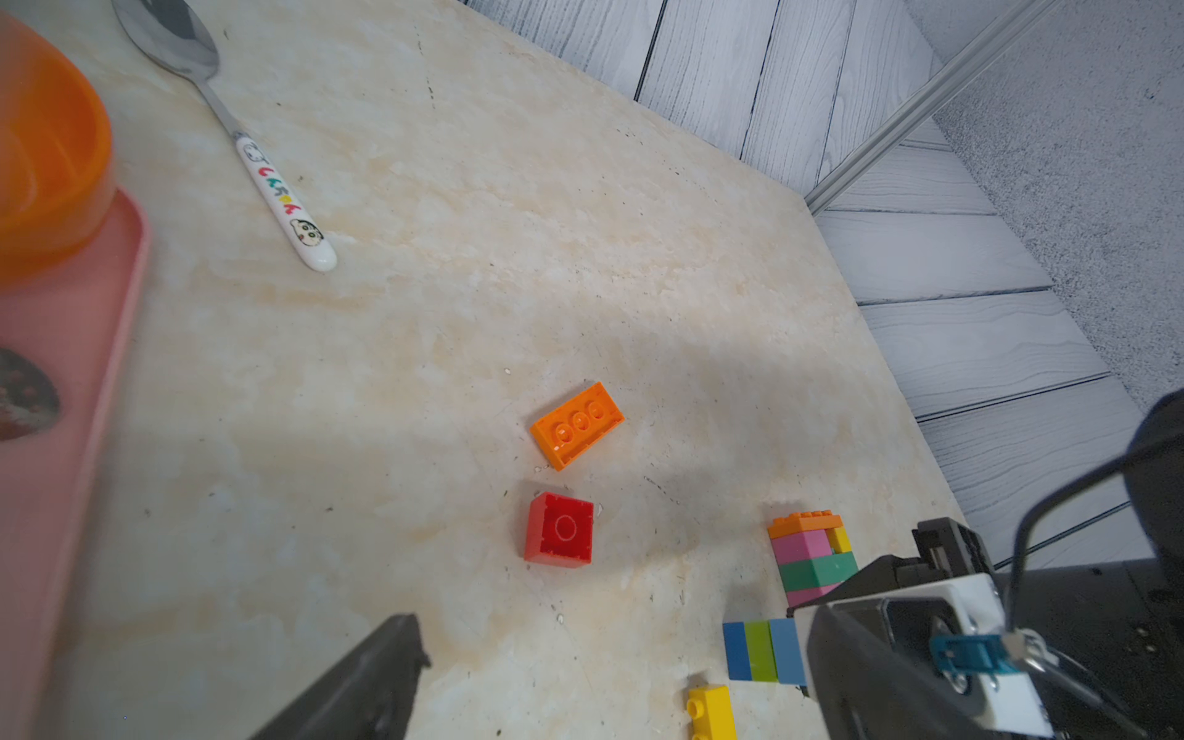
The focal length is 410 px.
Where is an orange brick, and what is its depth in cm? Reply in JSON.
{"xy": [573, 427], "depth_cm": 26.6}
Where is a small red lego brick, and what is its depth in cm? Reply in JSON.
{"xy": [561, 517], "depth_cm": 22.6}
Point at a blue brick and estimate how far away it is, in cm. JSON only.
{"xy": [734, 628], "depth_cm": 27.2}
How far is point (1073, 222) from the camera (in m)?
0.560
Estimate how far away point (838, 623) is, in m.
0.085
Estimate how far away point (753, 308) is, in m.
0.497
